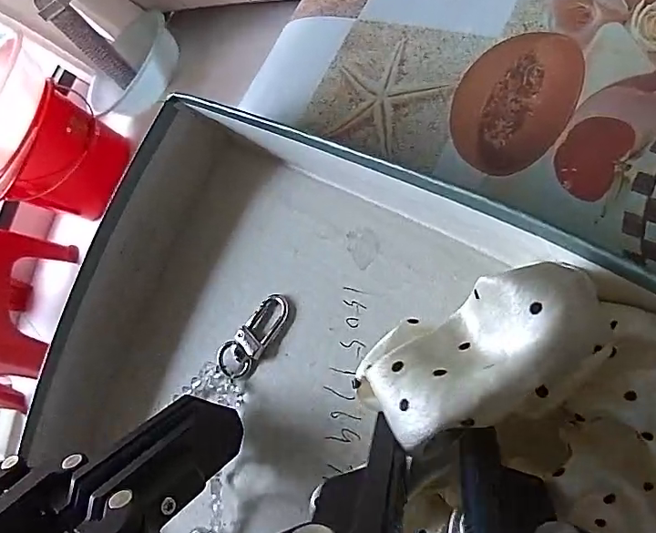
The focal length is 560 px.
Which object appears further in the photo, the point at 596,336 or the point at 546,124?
the point at 546,124

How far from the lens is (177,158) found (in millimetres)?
211

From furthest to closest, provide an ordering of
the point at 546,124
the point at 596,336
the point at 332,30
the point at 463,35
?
the point at 332,30 > the point at 463,35 > the point at 546,124 > the point at 596,336

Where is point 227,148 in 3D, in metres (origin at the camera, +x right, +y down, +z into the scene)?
(-0.040, -0.046, 0.215)

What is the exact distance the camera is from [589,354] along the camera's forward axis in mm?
87

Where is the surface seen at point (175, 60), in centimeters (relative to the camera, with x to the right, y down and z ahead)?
(-42.8, -55.1, 141.4)

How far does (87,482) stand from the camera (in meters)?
0.140

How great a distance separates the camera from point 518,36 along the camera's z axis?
0.165 metres

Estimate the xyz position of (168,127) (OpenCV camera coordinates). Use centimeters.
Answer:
(-6.2, -5.2, 20.4)

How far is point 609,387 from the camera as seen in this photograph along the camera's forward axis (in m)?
0.091

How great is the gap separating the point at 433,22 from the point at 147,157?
0.116 m

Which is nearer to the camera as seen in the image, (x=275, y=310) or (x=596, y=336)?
(x=596, y=336)

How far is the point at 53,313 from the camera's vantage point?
1475 millimetres

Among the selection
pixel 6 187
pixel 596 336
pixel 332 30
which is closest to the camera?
pixel 596 336

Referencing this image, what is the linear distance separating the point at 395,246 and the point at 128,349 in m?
0.127

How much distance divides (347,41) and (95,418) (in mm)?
188

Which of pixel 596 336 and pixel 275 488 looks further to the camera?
pixel 275 488

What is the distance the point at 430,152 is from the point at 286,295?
6.5 centimetres

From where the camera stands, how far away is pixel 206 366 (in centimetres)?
19.4

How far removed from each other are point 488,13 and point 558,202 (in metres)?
0.078

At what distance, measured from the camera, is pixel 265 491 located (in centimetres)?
16.6

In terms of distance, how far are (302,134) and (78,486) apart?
4.66 inches

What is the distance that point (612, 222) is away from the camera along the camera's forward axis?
13.2cm
